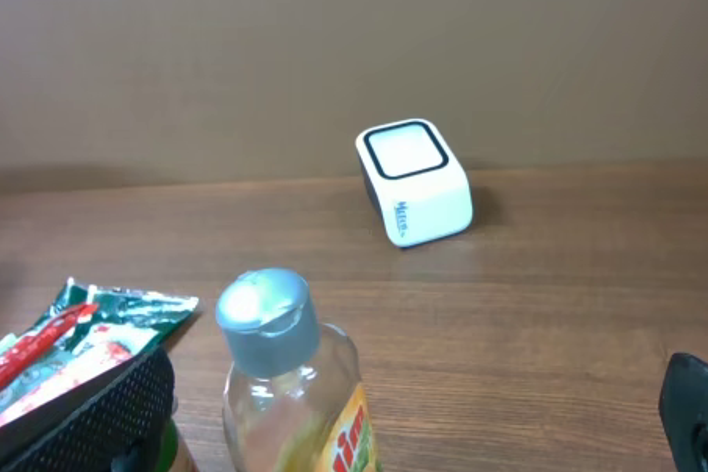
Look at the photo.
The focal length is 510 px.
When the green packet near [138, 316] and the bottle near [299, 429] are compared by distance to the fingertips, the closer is the bottle.
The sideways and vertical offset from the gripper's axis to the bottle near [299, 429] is 1.6 inches left and 3.0 inches down.
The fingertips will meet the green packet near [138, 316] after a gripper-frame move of 9.4 inches left, 8.0 inches down and 10.7 inches forward.
